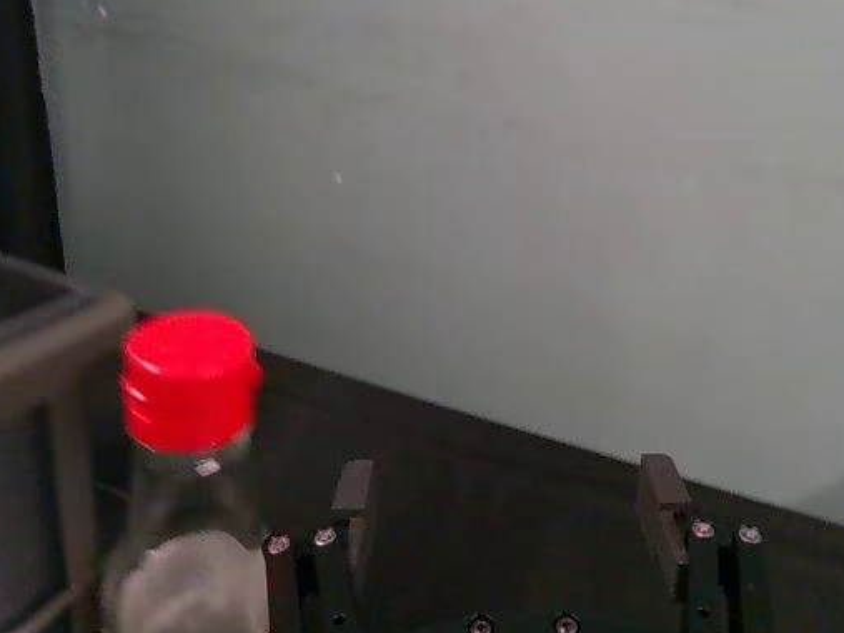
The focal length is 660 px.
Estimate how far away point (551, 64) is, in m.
0.641
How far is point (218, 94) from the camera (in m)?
0.762
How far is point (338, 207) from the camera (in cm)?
76.3
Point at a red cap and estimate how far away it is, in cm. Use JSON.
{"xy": [190, 368], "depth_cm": 14.8}
